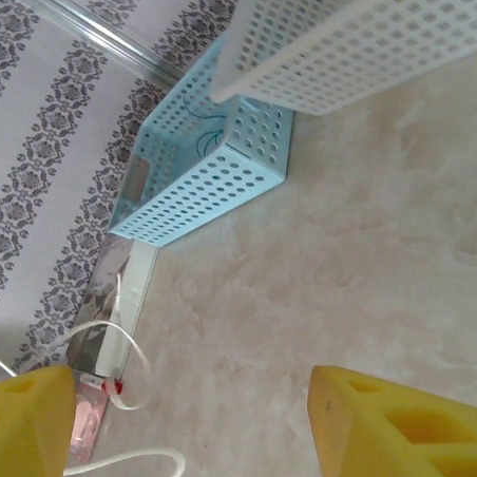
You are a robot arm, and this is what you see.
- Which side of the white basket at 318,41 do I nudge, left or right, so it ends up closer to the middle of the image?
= right
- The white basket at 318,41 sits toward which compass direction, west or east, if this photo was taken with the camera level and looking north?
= east
